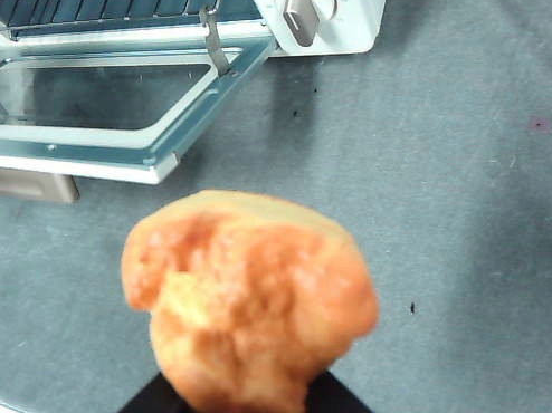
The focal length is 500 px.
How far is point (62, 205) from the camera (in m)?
0.439
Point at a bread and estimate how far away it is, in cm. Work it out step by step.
Location: (249, 301)
Edges: (135, 225), (326, 367)
Apparent size = sqrt((326 - 135)^2 + (367 - 225)^2) = 238 px
Real size ≈ 4.3 cm
Depth = focal length * real size / apparent size = 500 * 4.3 / 238 = 9.0 cm
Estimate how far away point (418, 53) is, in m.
0.342
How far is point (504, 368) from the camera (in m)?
0.267
